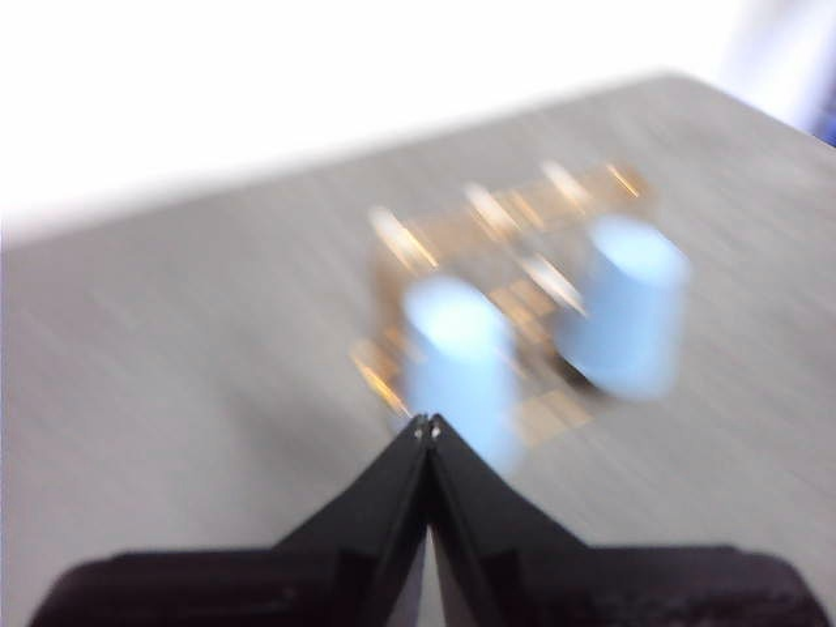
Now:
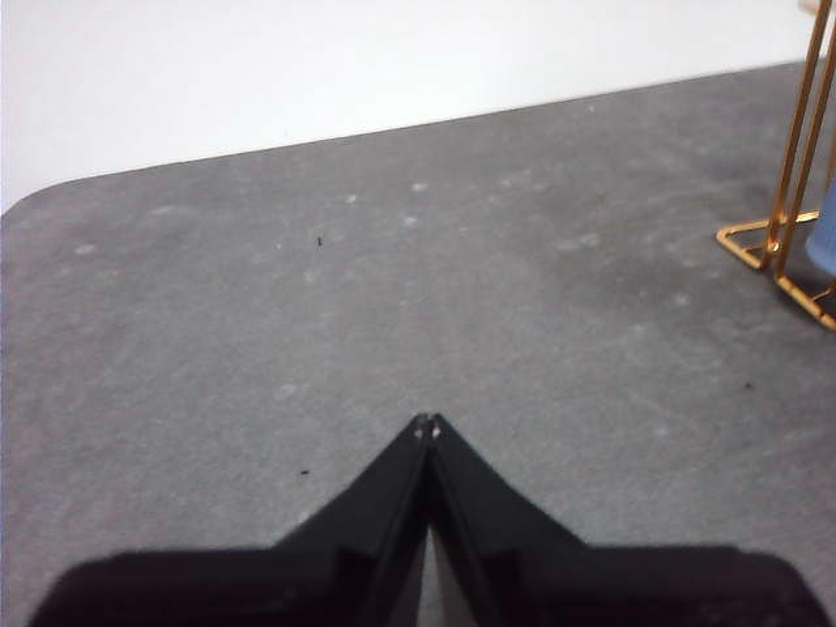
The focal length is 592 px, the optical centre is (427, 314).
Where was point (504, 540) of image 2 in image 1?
on the gripper
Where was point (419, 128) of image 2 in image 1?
[111, 211]
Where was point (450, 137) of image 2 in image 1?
[143, 228]
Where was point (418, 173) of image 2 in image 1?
[112, 286]
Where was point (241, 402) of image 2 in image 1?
out of view
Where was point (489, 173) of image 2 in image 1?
[182, 285]
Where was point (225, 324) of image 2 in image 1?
out of view
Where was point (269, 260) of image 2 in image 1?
out of view
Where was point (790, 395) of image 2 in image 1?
hidden
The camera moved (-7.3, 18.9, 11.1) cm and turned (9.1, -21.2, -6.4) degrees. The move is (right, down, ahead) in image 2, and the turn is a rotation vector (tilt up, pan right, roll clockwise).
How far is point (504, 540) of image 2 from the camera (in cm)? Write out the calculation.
Same point in image 1: it moves with the camera, so can't triangulate
Estimated depth ~ 8.0 cm
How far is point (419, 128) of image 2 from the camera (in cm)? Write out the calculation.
Same point in image 1: (111, 211)
Lens distortion: small
Without the rotation = (111, 211) rotated by (-9.1, 21.2, 6.4) degrees = (365, 294)
Shift in y = 294 - 128 = 166 px
Pixels from centre = 294 - 314 = -20 px
Depth = (focal length * move down - pixels from centre * move ahead) / shift = (592 * 18.9 - (-20) * 11.1) / 166 = (11188.8 - (-222)) / 166 = 11410.8 / 166 = 68.7 cm
